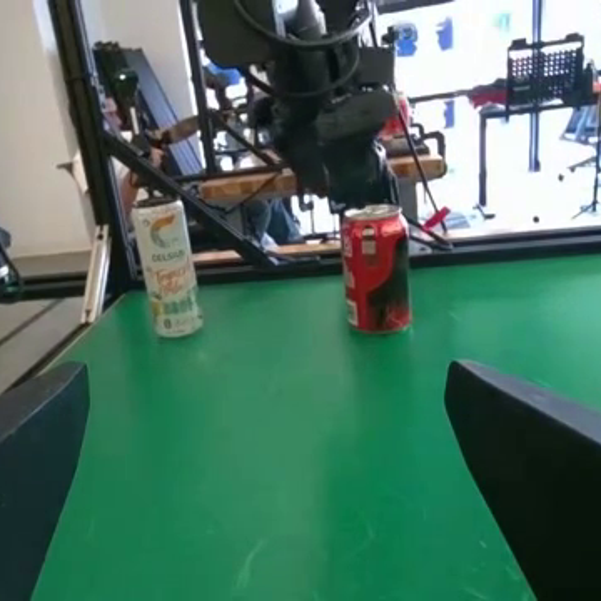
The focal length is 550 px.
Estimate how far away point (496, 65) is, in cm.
333.9
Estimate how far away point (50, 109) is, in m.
3.958
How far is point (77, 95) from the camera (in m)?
0.705
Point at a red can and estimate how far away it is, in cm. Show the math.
Position in the image: (374, 231)
Edges: (374, 206), (377, 331)
Size in the image = √((377 - 374)² + (331 - 206)²) = 125 px
True size ≈ 12.8 cm
Depth = focal length × true size / size in the image = 550 × 12.8 / 125 = 56.3 cm
